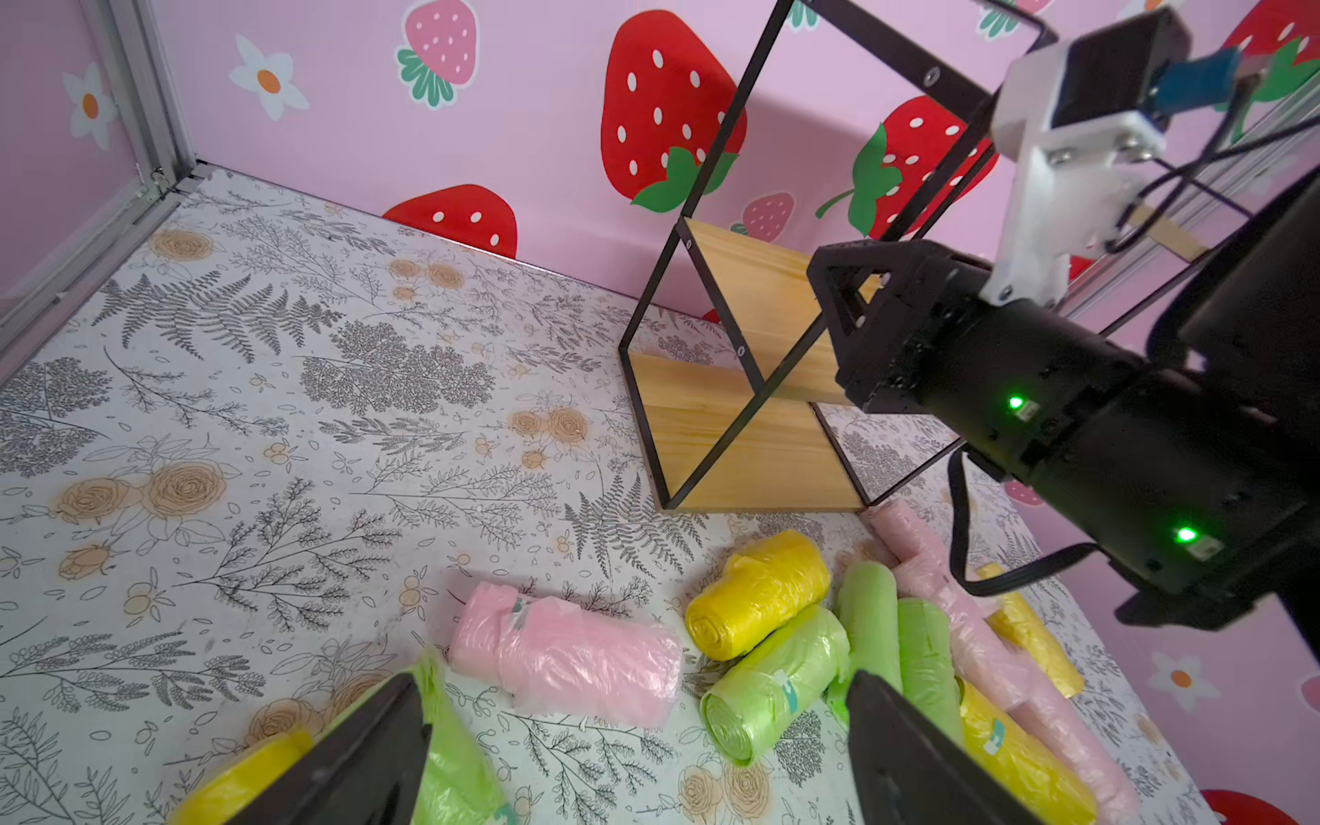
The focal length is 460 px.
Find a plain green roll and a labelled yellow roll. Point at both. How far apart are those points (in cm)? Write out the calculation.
Plain green roll: at (772, 685), depth ~ 33.2 cm
Labelled yellow roll: at (1015, 620), depth ~ 47.3 cm
Difference across the image ~ 29.0 cm
Depth difference = 47.3 - 33.2 = 14.1 cm
Distance = sqrt(difference across the image**2 + depth difference**2) = sqrt(29.0**2 + 14.1**2) = 32.2 cm
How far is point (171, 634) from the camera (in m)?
0.258
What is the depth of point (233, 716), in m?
0.249
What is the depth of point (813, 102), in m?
0.512
